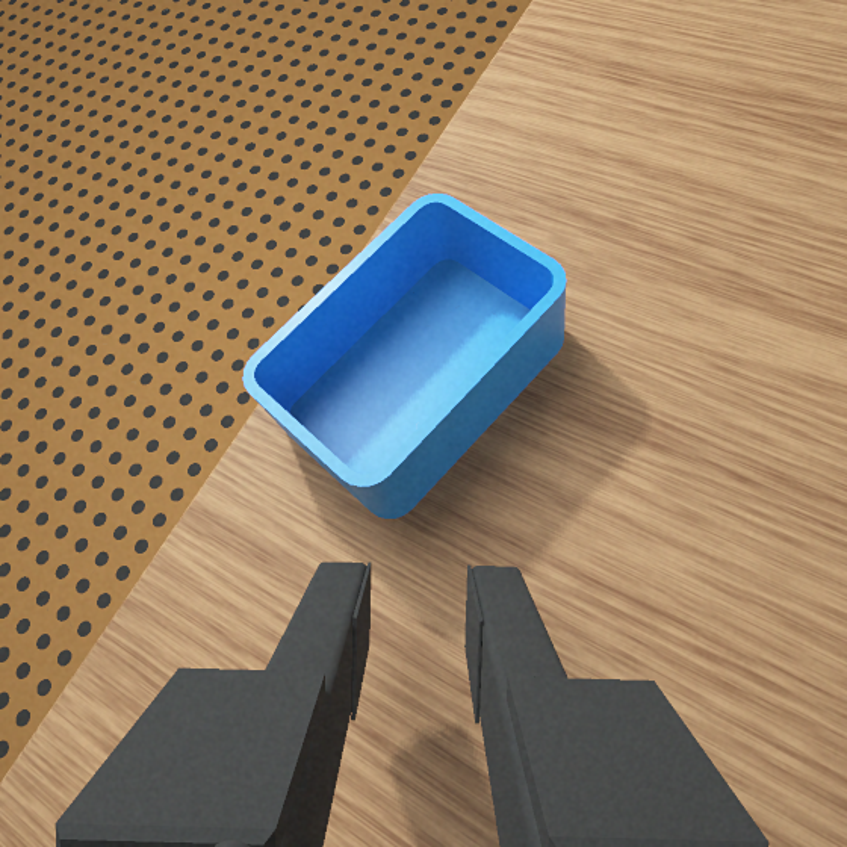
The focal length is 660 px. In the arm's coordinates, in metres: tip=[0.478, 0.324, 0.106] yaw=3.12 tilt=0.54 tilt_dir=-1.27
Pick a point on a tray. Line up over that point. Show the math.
Tray: at (412, 351)
Spot straight below the gripper: (433, 617)
Error right in the picture ≈ -0.009 m
Error up in the picture ≈ 0.089 m
Picture right, in the arm's axes = (cos(yaw), sin(yaw)) = (cos(3.12), sin(3.12)) = (-1.000, 0.022)
Picture up, in the arm's axes = (-sin(yaw), cos(yaw)) = (-0.022, -1.000)
Move = error right · picture right + error up · picture up = -0.009 · (-1.000, 0.022) + 0.089 · (-0.022, -1.000) = (0.007, -0.089) m
New position = tip + move = (0.478, 0.324) + (0.007, -0.089) = (0.485, 0.235) m
Length of the move = √(0.007² + (-0.089)²) = 0.089 m
Lined up to begin with (within 0.02 m)? 0.089 ≥ 0.02, so no
